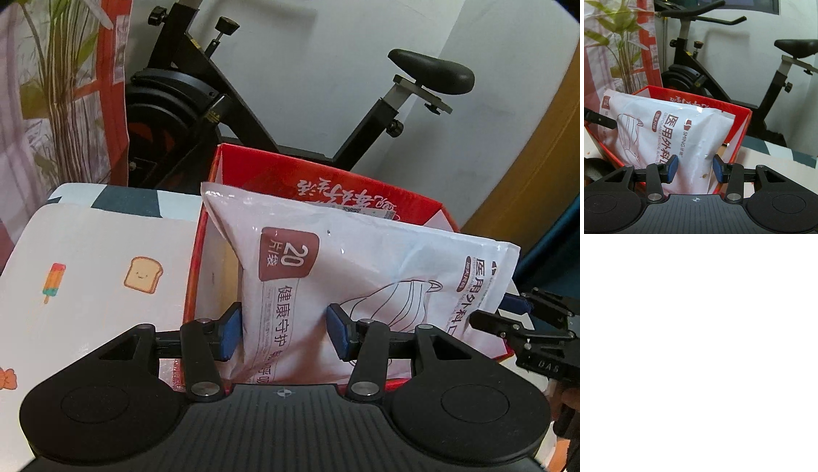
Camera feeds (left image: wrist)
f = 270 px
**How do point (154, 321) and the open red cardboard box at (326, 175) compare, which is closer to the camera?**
Point (154, 321)

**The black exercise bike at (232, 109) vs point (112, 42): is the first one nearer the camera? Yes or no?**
No

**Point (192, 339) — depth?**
83 mm

